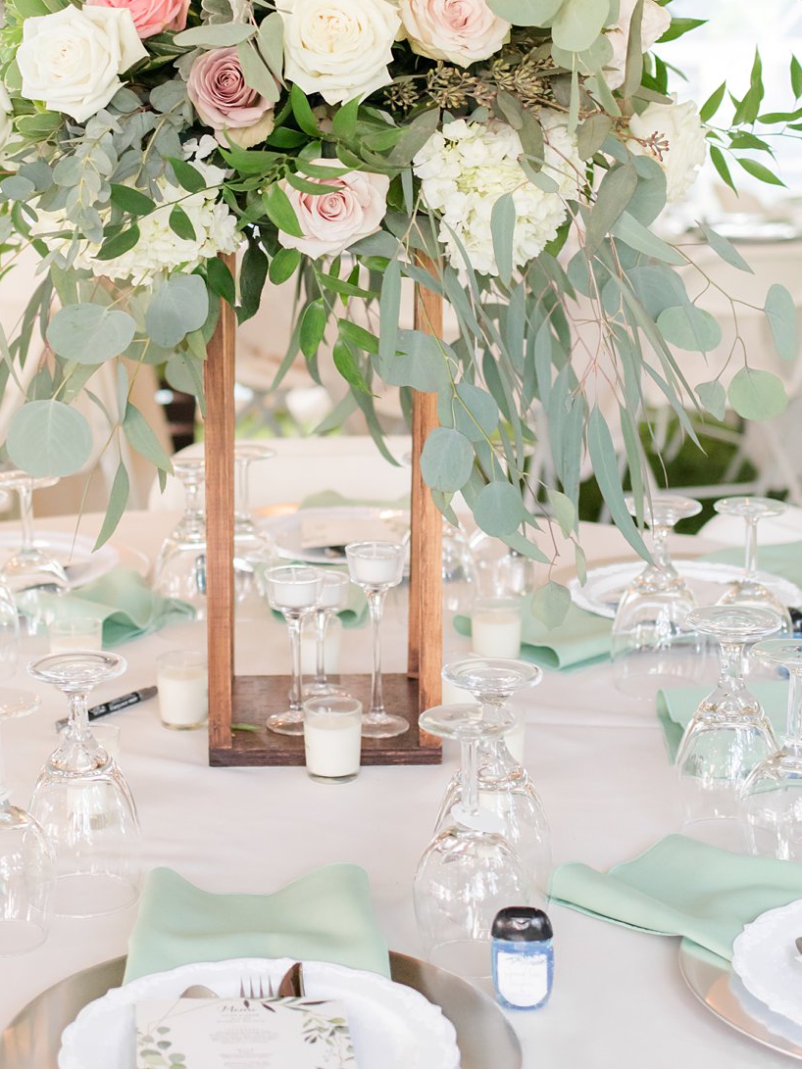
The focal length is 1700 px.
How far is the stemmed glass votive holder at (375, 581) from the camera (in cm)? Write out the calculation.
Edges: (375, 540), (379, 740)
Real size ~ 19.8 cm
Apparent size = sqrt((379 - 375)**2 + (740 - 540)**2) = 200 px
Depth = focal length * real size / apparent size = 1700 * 19.8 / 200 = 168.3 cm
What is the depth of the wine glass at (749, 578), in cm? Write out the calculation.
Edges: (773, 501), (774, 630)
Real size ~ 14.6 cm
Apparent size = sqrt((774 - 773)**2 + (630 - 501)**2) = 129 px
Depth = focal length * real size / apparent size = 1700 * 14.6 / 129 = 192.4 cm
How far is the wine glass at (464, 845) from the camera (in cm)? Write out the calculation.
Edges: (471, 704), (471, 981)
Real size ~ 20.6 cm
Apparent size = 981 - 704 = 277 px
Depth = focal length * real size / apparent size = 1700 * 20.6 / 277 = 126.4 cm
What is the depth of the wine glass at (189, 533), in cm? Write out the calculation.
Edges: (181, 455), (181, 602)
Real size ~ 17.9 cm
Apparent size = 602 - 455 = 147 px
Depth = focal length * real size / apparent size = 1700 * 17.9 / 147 = 207.0 cm
